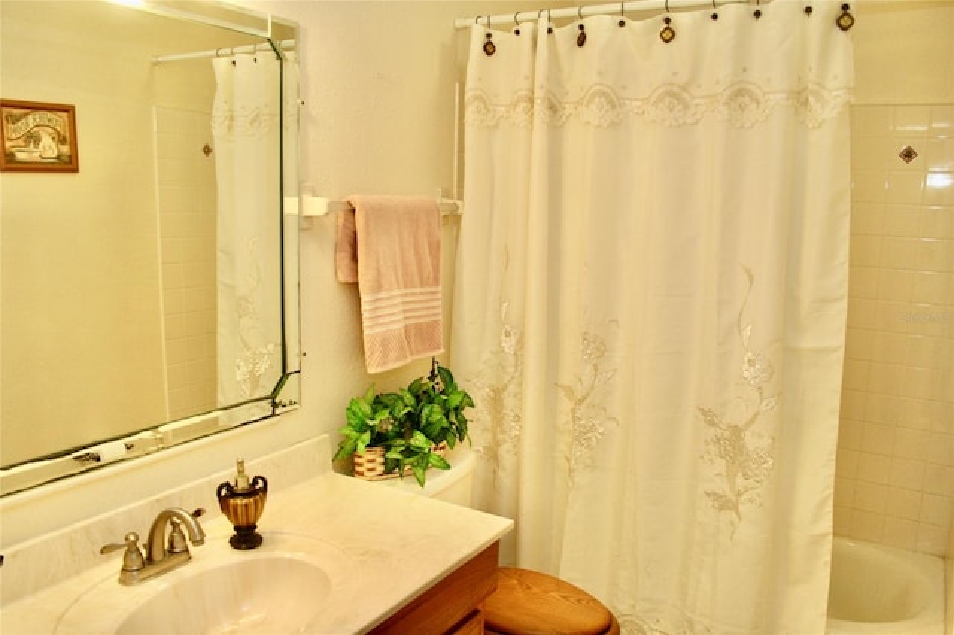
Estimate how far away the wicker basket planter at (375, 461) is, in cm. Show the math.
Edges: (352, 461), (445, 456)
Actual size: about 22.3 cm
Apparent size = sqrt((445 - 352)^2 + (461 - 456)^2) = 93 px
Focal length: about 760 px
Distance from the camera = focal length * actual size / apparent size = 760 * 22.3 / 93 = 182.2 cm
